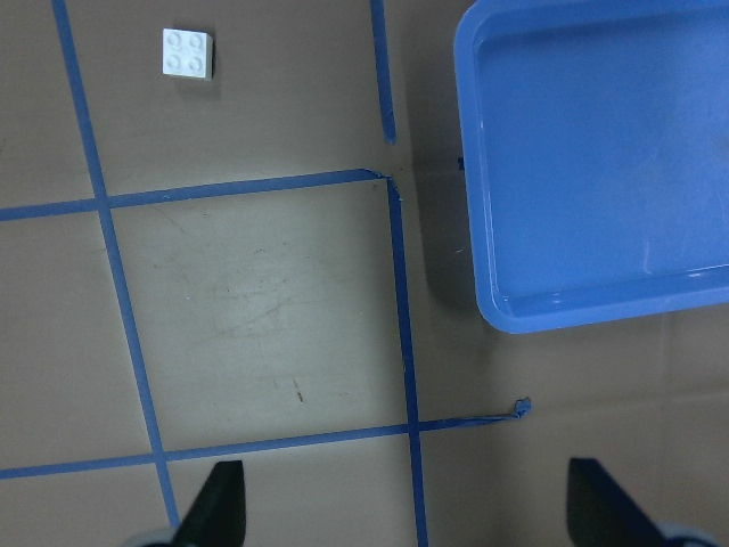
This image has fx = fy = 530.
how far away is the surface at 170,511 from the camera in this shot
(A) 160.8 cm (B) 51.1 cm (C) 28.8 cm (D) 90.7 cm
B
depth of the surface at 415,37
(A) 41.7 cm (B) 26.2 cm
A
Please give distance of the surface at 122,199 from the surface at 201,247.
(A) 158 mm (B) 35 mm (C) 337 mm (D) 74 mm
D
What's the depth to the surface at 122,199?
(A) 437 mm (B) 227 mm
A
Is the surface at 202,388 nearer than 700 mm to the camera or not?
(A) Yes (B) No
A
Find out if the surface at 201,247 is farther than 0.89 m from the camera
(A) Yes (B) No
B
